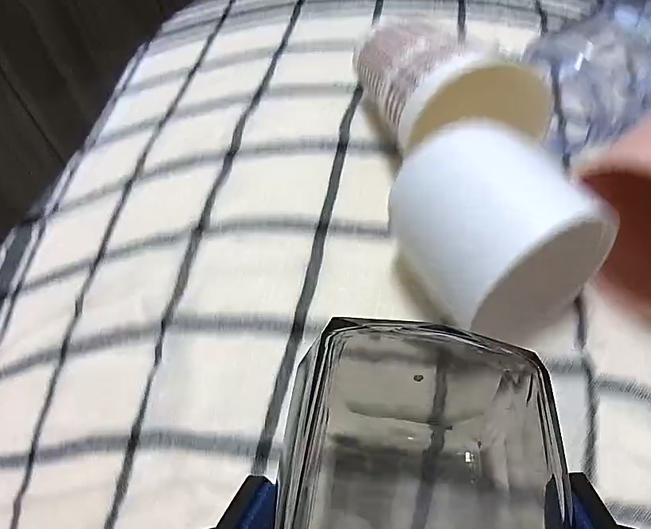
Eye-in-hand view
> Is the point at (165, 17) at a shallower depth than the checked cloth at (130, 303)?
No.
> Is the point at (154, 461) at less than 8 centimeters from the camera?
No.
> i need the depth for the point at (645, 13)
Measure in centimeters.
About 19.4 centimeters.
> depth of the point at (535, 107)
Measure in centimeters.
About 19.4 centimeters.
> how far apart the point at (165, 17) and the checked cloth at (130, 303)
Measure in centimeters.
About 111.1 centimeters.
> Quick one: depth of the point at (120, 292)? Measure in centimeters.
About 22.4 centimeters.
